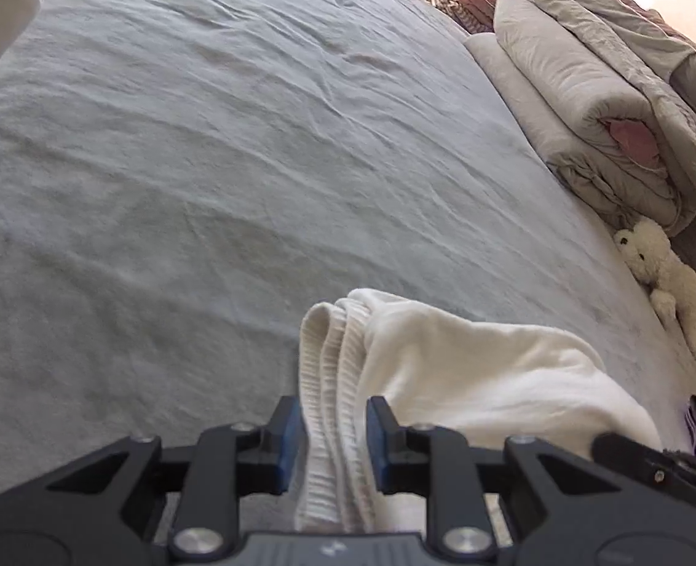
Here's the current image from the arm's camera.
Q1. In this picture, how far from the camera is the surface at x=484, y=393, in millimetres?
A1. Depth: 178 mm.

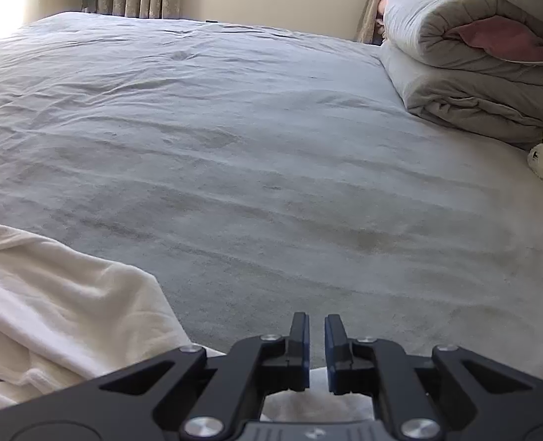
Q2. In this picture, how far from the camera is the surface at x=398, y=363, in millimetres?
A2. Depth: 78 mm.

